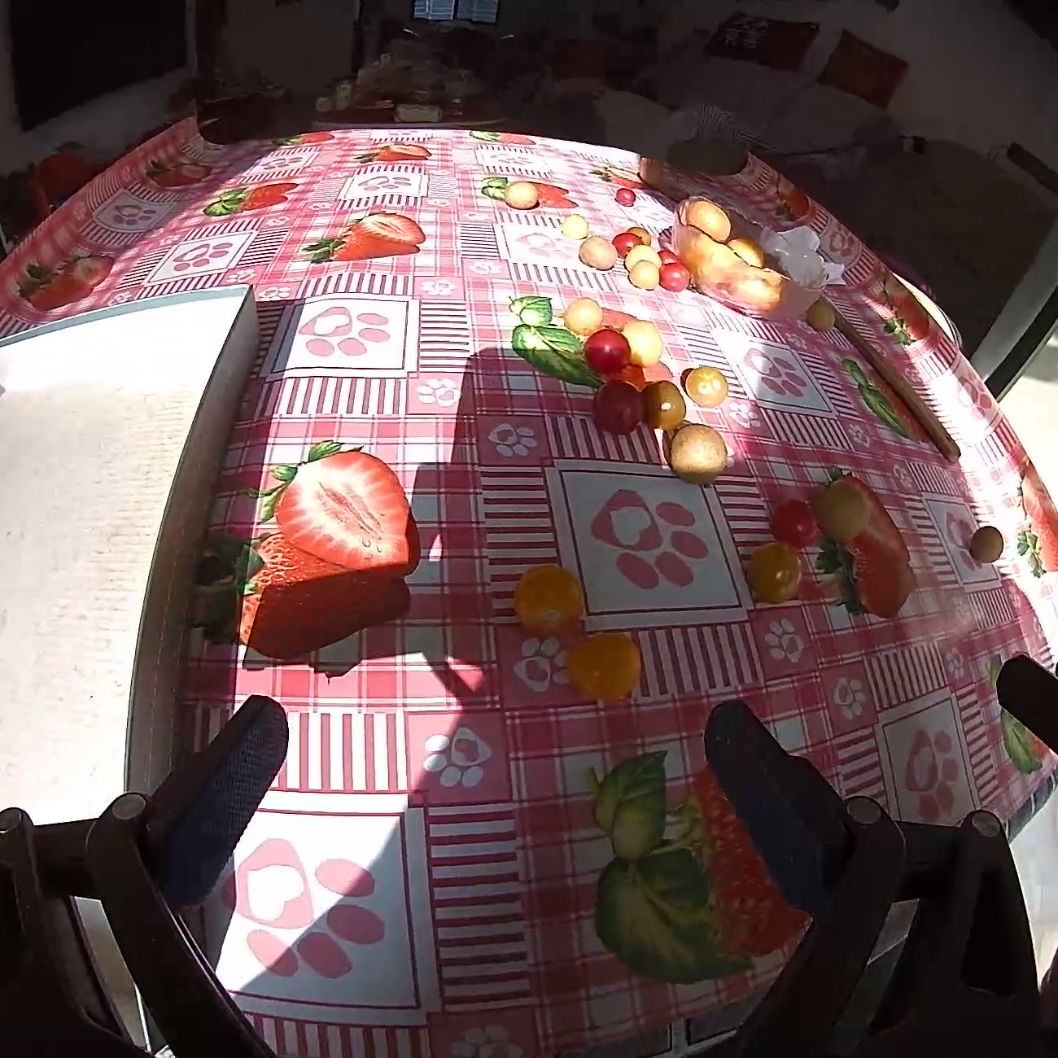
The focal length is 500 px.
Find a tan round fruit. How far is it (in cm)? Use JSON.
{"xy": [644, 336], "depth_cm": 22.2}
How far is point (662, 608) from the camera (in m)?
0.167
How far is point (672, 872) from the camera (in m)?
0.122
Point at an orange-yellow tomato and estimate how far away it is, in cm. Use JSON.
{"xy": [603, 662], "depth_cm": 13.8}
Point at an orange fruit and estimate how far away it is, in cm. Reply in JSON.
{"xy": [549, 592], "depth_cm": 14.7}
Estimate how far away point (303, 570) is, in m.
0.158
